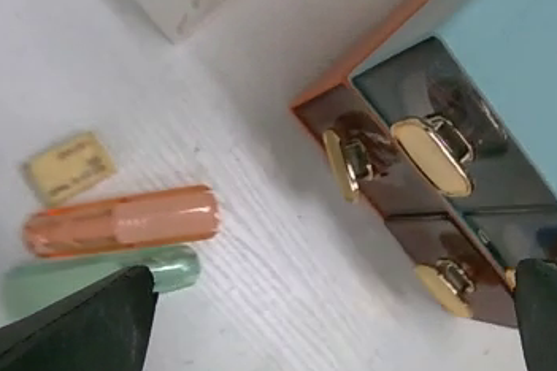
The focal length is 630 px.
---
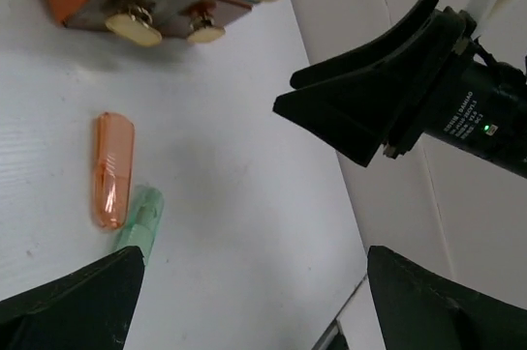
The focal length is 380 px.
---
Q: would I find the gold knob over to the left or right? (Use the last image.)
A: left
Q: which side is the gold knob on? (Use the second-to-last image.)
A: right
